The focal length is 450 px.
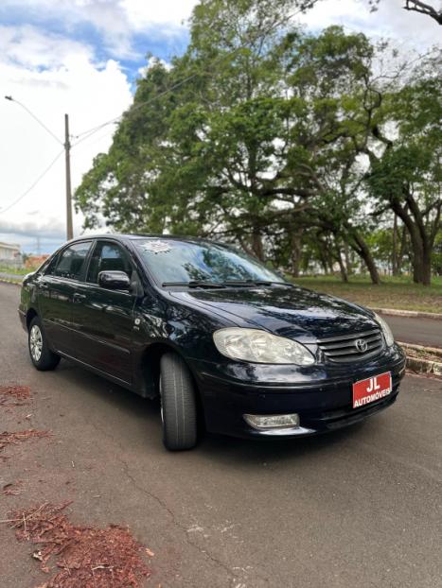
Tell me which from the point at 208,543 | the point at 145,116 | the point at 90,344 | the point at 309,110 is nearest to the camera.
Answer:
the point at 208,543

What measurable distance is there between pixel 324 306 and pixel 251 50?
817 inches

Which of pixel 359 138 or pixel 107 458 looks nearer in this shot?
pixel 107 458

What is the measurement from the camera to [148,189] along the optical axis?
73.9 ft

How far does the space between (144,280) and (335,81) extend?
18.7 m

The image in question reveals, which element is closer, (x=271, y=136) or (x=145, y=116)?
(x=271, y=136)

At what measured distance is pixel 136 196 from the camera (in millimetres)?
26672

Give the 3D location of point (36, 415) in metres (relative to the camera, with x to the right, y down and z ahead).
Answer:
(-1.56, 1.03, 3.82)

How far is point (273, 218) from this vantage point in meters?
21.6

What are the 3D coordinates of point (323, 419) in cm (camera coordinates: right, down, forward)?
(63, 77, 276)

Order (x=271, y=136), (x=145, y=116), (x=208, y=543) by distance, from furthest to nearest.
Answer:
(x=145, y=116)
(x=271, y=136)
(x=208, y=543)

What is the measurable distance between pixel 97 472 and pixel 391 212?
3021 centimetres

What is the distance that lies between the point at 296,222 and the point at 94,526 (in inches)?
819

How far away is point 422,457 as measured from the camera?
302cm

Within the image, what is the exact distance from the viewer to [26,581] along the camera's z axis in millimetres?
1903

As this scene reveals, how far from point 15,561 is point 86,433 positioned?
55.8 inches

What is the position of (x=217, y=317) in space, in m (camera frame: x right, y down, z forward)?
(-0.02, 0.15, 2.88)

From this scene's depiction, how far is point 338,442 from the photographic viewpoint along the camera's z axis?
3201 mm

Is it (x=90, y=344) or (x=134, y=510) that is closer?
(x=134, y=510)

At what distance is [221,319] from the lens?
9.37 feet

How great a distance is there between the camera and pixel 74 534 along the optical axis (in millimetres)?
2197

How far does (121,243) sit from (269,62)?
19899 millimetres

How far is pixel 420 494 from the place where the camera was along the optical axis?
2.56m
